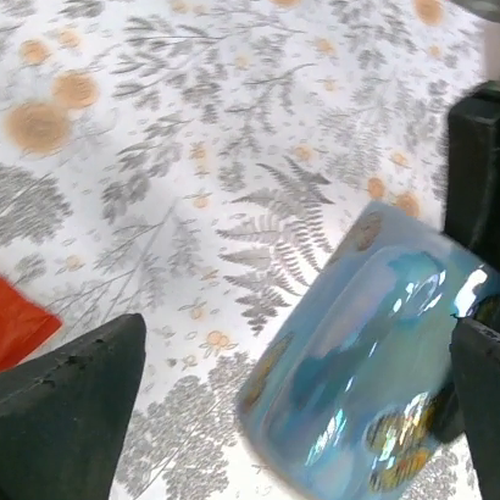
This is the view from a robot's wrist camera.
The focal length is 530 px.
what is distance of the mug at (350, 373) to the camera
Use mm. 192 mm
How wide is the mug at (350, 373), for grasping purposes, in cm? 6.7 cm
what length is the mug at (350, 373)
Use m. 0.109 m
